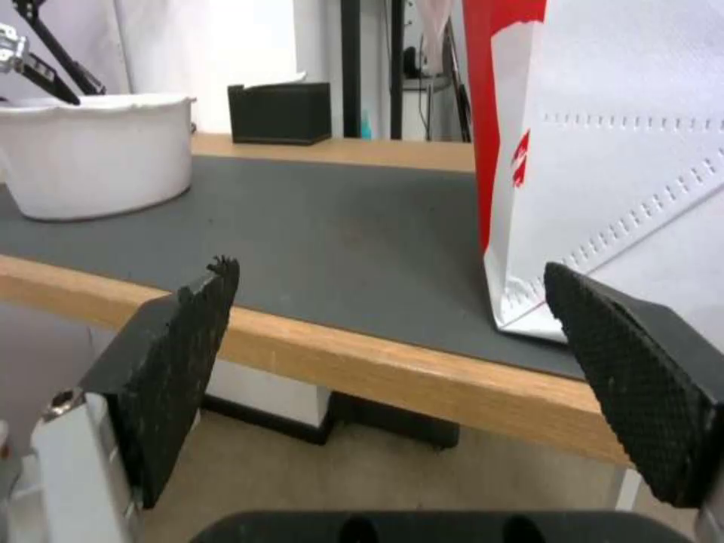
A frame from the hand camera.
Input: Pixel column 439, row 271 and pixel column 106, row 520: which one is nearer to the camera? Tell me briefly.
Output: It looks like pixel column 106, row 520 is nearer.
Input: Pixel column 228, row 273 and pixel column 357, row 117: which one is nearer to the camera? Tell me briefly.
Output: It looks like pixel column 228, row 273 is nearer.
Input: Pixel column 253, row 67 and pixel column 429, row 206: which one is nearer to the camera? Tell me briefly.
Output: It looks like pixel column 429, row 206 is nearer.
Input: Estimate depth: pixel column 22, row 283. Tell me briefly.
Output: Maybe 13.9 inches.
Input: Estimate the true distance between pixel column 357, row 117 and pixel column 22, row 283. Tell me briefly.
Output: Looks like 32.4 inches.
